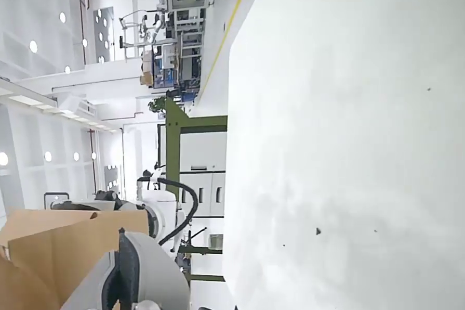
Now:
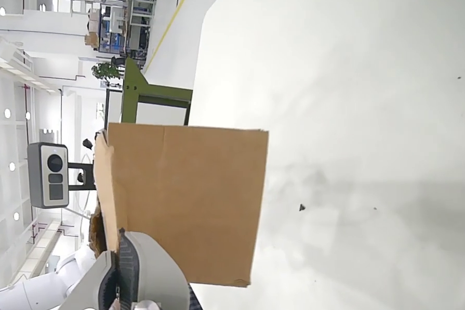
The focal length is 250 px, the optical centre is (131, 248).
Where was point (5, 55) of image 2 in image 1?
[72, 107]
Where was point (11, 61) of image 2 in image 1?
[77, 111]
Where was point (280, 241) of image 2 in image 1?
[304, 265]
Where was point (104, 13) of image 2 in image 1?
[156, 53]
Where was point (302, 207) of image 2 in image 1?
[318, 231]
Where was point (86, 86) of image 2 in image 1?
[145, 121]
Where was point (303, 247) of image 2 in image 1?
[323, 273]
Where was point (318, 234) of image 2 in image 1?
[334, 258]
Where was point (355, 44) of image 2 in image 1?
[343, 64]
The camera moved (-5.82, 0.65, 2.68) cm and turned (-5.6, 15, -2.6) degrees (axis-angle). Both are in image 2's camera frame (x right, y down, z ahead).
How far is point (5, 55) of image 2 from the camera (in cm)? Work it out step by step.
Same point in image 1: (72, 107)
Lens distortion: too large to triangulate
Depth ≈ 442.4 cm
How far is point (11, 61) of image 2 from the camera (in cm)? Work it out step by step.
Same point in image 1: (77, 111)
Lens distortion: too large to triangulate
Depth ≈ 462.1 cm
